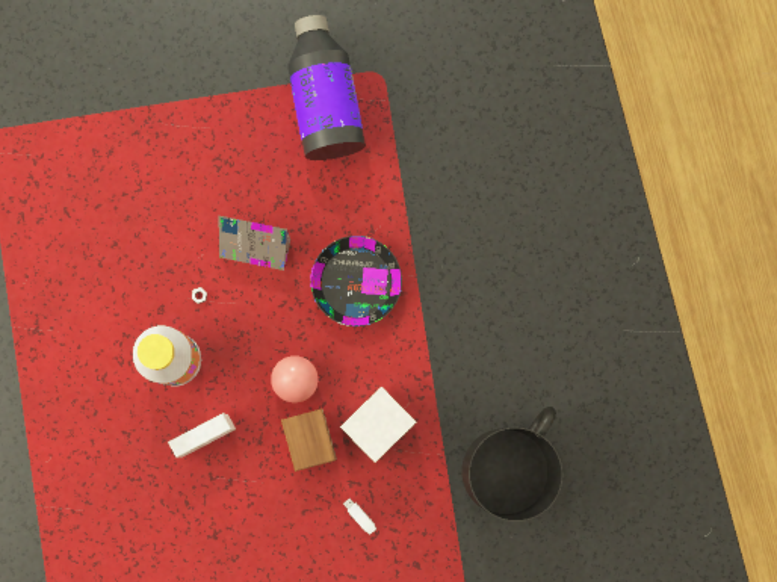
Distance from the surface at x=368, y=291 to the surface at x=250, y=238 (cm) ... 12 centimeters
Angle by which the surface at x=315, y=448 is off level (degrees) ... 0°
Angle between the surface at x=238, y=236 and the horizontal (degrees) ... 61°
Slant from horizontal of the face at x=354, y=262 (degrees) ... 0°
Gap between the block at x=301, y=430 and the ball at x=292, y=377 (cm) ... 1 centimeter
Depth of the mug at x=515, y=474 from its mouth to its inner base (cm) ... 8 centimeters
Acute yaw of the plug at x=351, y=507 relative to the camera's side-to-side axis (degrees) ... 49°
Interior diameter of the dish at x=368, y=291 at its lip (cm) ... 8 centimeters
